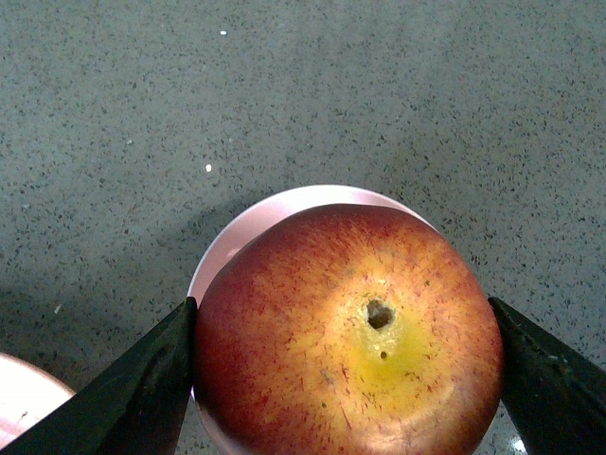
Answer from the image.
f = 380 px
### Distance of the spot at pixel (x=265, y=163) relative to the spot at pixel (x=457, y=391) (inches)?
Around 6.7 in.

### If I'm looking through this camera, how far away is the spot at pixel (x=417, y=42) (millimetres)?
The camera is 274 mm from the spot at pixel (x=417, y=42).

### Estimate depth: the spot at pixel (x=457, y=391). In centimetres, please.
It's about 7.4 cm away.

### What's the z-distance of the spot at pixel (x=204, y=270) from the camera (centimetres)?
Close to 14.5 cm.

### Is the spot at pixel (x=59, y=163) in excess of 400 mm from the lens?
no

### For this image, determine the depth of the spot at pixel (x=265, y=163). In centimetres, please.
Close to 21.8 cm.

